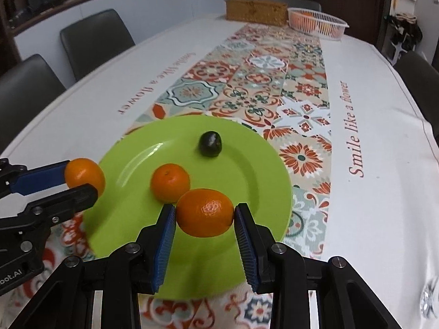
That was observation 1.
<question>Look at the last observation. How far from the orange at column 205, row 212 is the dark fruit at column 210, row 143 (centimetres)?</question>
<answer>Straight line: 12.6 centimeters.</answer>
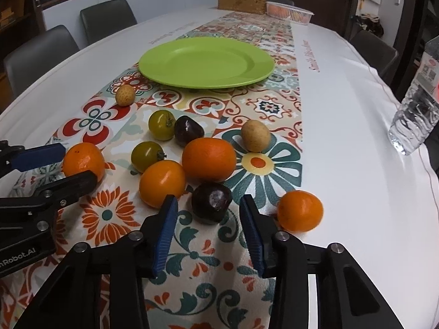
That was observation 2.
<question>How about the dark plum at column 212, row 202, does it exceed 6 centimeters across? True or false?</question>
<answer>false</answer>
